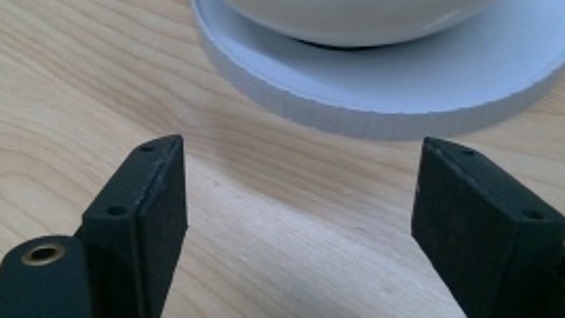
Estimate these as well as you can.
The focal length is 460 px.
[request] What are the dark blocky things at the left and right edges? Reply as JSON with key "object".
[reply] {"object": "gripper fingers"}
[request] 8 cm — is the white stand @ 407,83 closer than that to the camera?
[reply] nope
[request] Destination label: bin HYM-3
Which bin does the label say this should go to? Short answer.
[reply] HYM-3
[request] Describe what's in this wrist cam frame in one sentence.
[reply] Two black gripper fingers are open above a light wood-grain surface, with a rounded pale object resting on a flat white round base just ahead of them.
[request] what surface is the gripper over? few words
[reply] Light wood-grain surface
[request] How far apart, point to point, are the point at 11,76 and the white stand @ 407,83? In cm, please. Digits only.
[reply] 16.2
